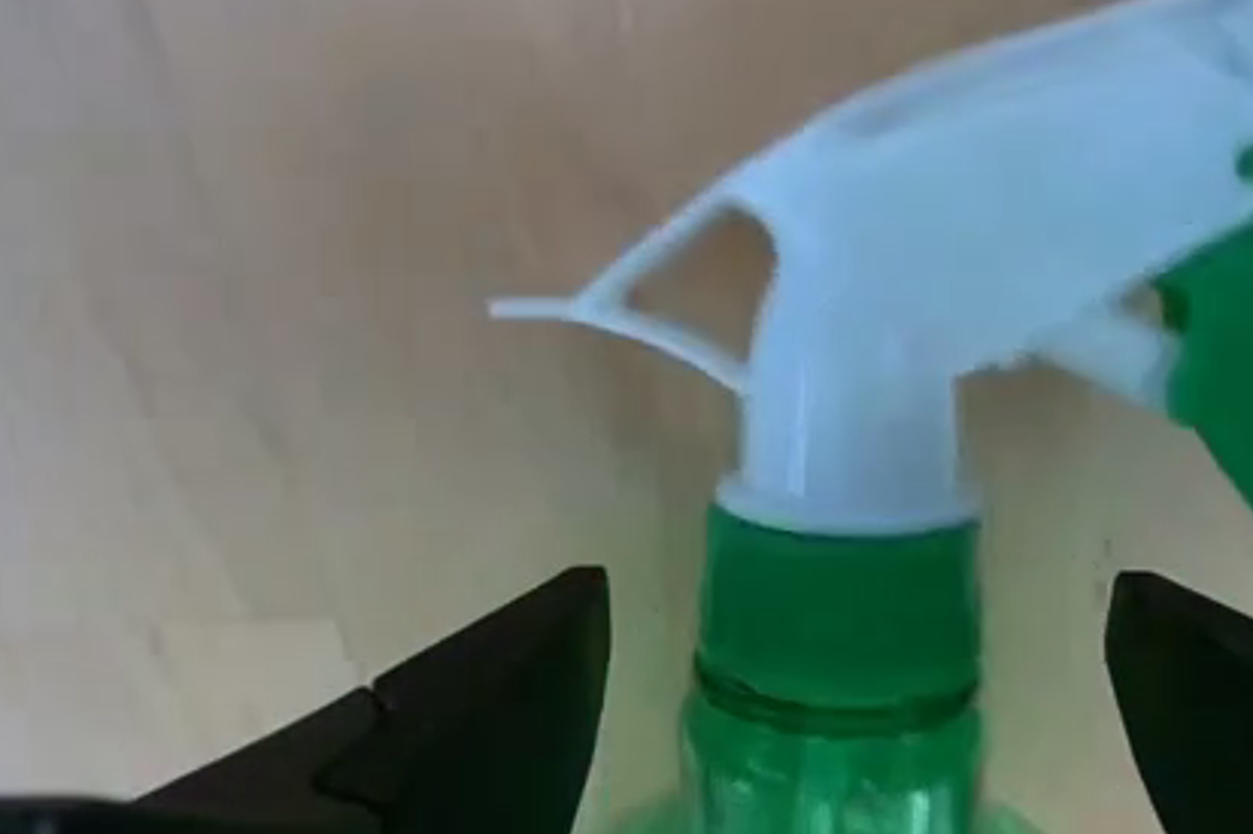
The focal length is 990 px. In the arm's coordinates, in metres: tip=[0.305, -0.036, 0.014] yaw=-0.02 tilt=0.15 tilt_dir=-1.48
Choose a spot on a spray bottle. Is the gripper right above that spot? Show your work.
Spray bottle: pixel (1069, 171)
Going straight down, the gripper lands at: (855, 611)
Error right in the image ≈ 0.019 m
Error up in the image ≈ 0.047 m
Image right, in the arm's axes = (cos(yaw), sin(yaw)) = (cos(-0.02), sin(-0.02)) = (1.000, -0.020)
Image up, in the arm's axes = (-sin(yaw), cos(yaw)) = (0.020, 1.000)
Move = error right × image right + error up × image up = 0.019 × (1.000, -0.020) + 0.047 × (0.020, 1.000) = (0.020, 0.047) m
Target = tip + move = (0.305, -0.036) + (0.020, 0.047) = (0.325, 0.011) m
Distance to move = √(0.020² + 0.047²) = 0.051 m
Lined up (within 0.02 m)? 0.051 ≥ 0.02, so no
